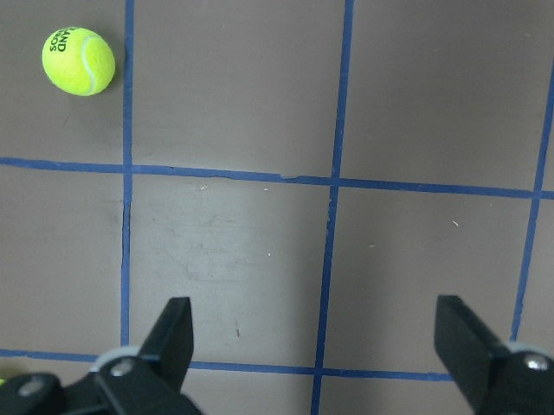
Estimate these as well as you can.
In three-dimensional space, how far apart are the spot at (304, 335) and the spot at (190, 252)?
It comes to 171 millimetres.
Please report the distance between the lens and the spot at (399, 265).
Looks like 484 millimetres.
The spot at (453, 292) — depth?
Its depth is about 490 millimetres.
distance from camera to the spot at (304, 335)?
494 millimetres from the camera.
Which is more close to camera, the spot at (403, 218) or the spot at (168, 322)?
The spot at (168, 322), it seems.
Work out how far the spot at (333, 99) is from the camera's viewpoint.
455 millimetres, roughly.
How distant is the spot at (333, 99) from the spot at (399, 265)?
It comes to 210 millimetres.
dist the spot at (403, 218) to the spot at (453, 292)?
112 millimetres or so.
